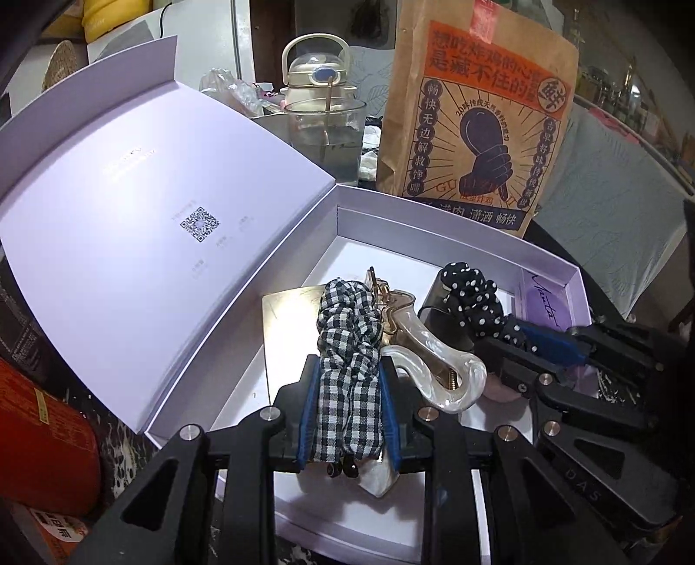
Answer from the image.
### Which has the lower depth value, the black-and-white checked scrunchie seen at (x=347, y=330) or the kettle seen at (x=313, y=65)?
the black-and-white checked scrunchie

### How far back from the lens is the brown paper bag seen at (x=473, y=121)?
15 centimeters

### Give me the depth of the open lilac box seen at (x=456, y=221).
19 centimeters

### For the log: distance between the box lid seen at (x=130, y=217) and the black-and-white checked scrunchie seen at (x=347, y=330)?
14 centimeters

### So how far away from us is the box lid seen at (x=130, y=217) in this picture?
11 centimeters

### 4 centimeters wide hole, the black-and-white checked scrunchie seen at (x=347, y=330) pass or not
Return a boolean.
true

